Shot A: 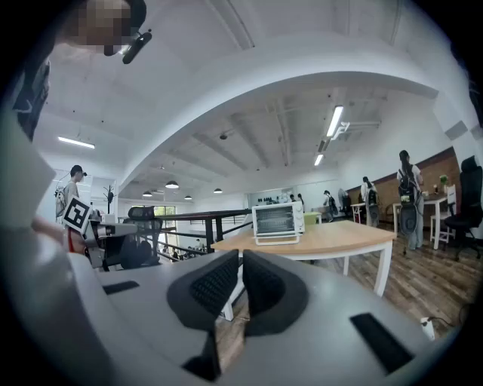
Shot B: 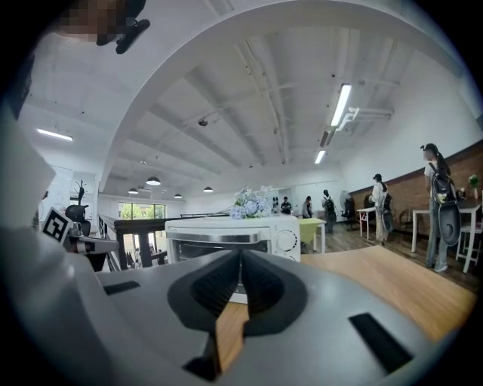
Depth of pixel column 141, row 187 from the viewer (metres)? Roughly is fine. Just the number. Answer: 5.0
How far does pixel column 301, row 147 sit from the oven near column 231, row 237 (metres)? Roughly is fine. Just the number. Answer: 5.3
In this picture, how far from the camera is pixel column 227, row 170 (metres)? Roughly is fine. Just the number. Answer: 6.2
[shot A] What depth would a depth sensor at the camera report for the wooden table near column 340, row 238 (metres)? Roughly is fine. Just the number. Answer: 0.6
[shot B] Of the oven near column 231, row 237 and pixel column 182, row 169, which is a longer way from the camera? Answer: pixel column 182, row 169
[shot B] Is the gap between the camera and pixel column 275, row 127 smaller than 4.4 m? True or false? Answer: true
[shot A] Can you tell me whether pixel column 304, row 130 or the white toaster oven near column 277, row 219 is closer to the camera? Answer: white toaster oven near column 277, row 219
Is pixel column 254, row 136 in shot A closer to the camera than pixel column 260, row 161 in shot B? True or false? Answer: true
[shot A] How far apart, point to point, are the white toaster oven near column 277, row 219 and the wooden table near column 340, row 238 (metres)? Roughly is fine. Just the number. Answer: 0.5
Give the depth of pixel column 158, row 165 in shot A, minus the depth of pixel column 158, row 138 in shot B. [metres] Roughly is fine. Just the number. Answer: 1.3
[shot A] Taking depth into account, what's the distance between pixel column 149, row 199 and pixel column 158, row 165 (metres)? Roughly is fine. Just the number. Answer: 2.4
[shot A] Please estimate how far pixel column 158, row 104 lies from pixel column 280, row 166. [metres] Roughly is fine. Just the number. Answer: 6.0
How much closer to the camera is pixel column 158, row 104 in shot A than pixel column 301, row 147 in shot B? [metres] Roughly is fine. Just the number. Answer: 2.7
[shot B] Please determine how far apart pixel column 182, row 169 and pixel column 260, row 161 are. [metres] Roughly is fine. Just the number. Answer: 4.1
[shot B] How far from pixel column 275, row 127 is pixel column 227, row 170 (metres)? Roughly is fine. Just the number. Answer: 3.7
